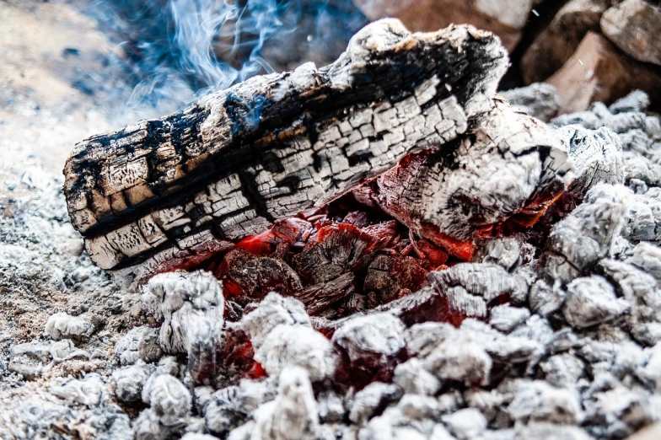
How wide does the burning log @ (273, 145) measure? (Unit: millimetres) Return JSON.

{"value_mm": 90}

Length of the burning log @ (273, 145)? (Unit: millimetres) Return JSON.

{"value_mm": 300}

